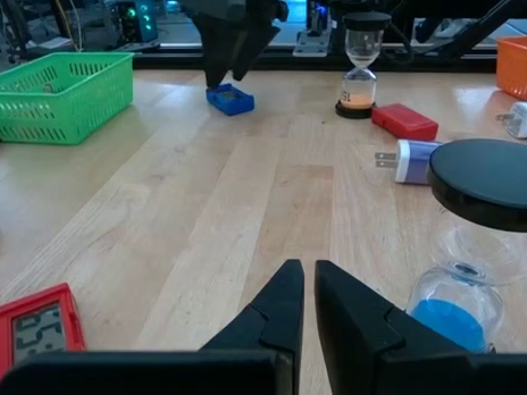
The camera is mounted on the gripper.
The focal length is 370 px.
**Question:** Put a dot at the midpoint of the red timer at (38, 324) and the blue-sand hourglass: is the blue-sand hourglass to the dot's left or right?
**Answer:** right

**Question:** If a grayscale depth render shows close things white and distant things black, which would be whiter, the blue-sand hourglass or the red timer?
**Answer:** the blue-sand hourglass

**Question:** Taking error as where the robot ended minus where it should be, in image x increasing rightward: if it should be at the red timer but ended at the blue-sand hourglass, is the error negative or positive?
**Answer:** positive

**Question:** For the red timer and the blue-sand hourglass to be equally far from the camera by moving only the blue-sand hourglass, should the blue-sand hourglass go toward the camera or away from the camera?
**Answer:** away from the camera

